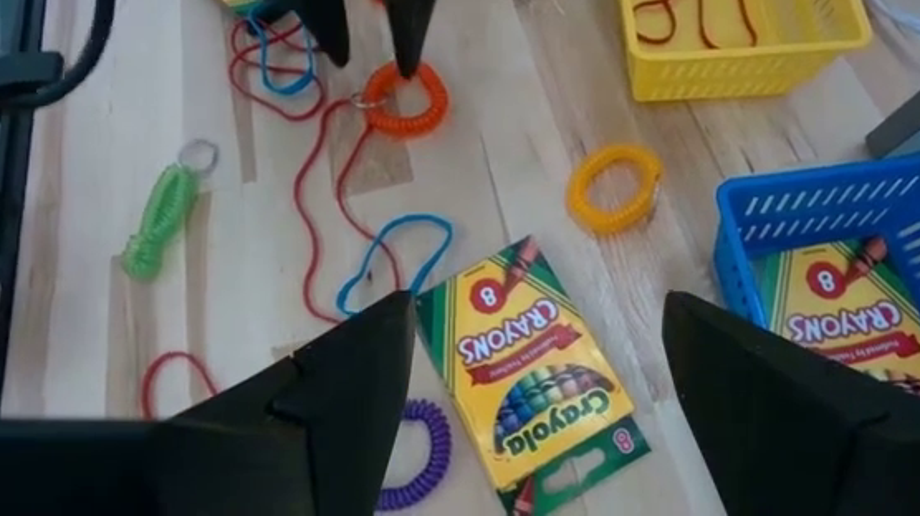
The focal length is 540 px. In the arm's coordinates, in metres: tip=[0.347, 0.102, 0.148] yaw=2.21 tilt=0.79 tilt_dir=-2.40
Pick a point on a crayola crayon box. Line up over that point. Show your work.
Crayola crayon box: pixel (545, 406)
Spot straight below the gripper: (541, 396)
Offset right in the image ≈ 0.002 m
Offset up in the image ≈ -0.004 m
Image right, in the arm's axes = (cos(yaw), sin(yaw)) = (cos(2.21), sin(2.21)) = (-0.597, 0.803)
Image up, in the arm's axes = (-sin(yaw), cos(yaw)) = (-0.803, -0.597)
Move = offset right × image right + offset up × image up = 0.002 × (-0.597, 0.803) + (-0.004) × (-0.803, -0.597) = (0.002, 0.004) m
New position = tip + move = (0.347, 0.102) + (0.002, 0.004) = (0.349, 0.106) m
Length of the move = √(0.002² + 0.004²) = 0.004 m
Lined up before the move (within 0.02 m)? 0.004 < 0.02, so yes
